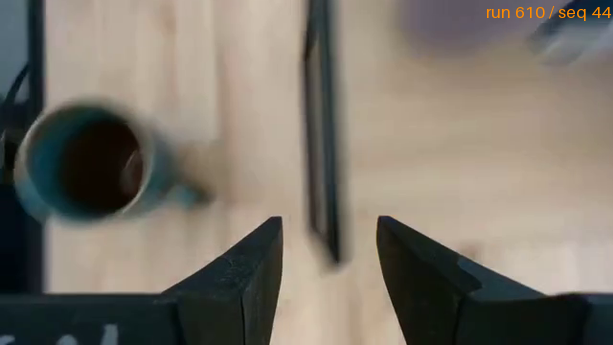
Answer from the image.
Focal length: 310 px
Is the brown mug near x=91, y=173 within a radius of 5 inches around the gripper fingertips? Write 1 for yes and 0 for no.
0
